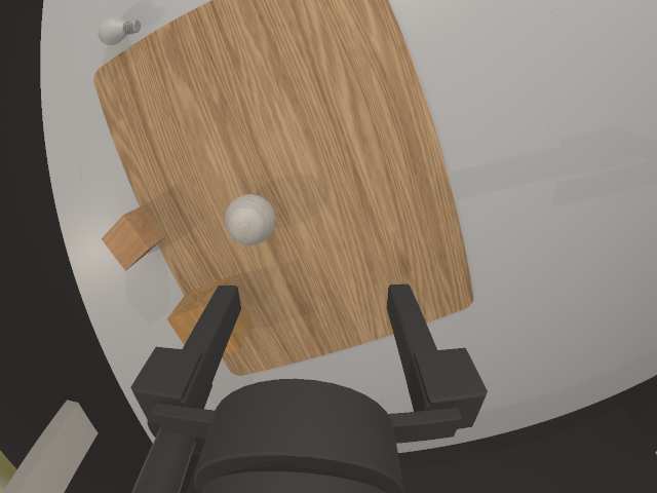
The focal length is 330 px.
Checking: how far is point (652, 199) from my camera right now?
26.3 centimetres
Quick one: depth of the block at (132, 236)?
23.7 centimetres
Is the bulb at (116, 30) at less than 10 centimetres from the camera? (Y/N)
N
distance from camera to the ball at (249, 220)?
23.1 centimetres
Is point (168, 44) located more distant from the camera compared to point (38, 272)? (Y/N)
N
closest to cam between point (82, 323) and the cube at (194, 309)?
the cube at (194, 309)
